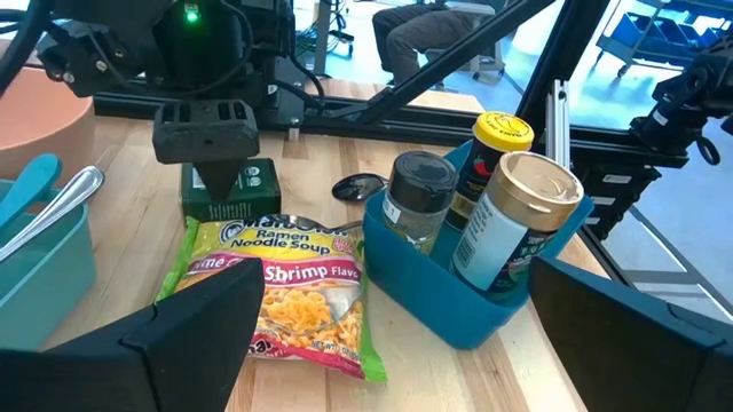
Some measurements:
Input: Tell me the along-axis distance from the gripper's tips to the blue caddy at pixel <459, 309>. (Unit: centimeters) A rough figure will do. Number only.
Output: 11
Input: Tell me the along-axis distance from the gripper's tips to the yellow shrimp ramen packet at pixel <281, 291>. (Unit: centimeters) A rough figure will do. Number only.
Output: 11
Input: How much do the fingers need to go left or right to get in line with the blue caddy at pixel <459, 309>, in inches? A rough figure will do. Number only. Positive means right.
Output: 2
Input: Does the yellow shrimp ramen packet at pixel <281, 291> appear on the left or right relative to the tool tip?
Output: left
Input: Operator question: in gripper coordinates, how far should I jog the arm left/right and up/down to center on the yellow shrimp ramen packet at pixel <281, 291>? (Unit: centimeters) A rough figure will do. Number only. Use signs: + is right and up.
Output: (-7, -7)
